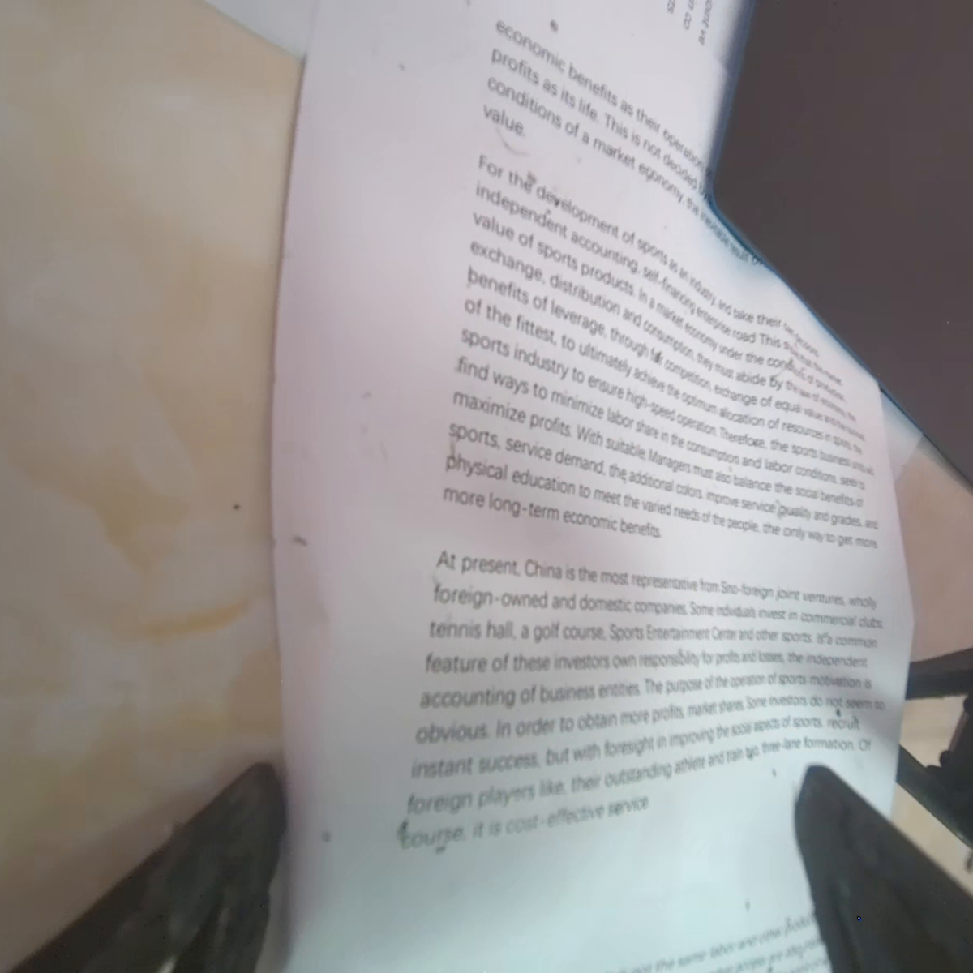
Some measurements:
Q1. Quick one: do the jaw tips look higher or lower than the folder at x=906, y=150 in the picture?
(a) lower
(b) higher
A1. (a)

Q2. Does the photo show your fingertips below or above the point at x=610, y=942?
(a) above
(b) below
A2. (a)

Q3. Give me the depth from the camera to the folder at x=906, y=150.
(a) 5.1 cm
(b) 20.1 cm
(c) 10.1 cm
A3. (b)

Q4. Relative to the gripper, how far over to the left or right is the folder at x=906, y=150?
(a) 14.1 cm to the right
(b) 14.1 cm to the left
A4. (a)

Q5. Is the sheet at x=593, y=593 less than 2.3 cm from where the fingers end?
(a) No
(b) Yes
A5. (a)

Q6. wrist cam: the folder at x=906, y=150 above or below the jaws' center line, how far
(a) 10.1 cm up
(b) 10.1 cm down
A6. (a)

